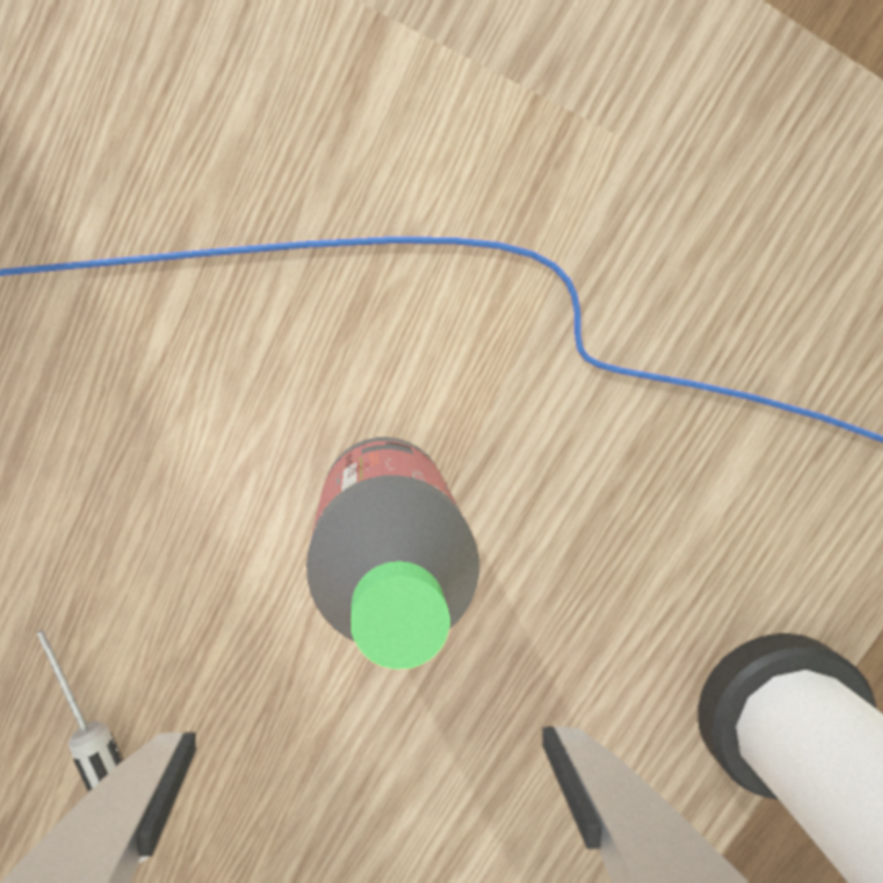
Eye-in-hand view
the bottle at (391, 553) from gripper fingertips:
0.09 meters
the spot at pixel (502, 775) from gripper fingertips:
0.30 meters
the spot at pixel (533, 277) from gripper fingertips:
0.27 meters
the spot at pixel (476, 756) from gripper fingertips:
0.29 meters
